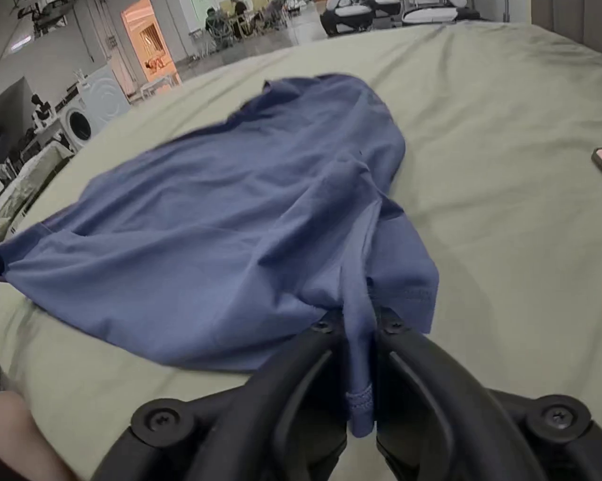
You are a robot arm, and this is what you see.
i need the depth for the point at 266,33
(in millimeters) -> Roughly 5402 mm
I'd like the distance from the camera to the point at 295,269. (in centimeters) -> Roughly 15.0 cm
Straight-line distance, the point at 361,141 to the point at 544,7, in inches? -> Roughly 36.7 in
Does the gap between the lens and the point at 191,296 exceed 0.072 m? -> Yes
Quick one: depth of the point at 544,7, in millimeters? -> Roughly 362 mm
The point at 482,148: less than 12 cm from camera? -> No
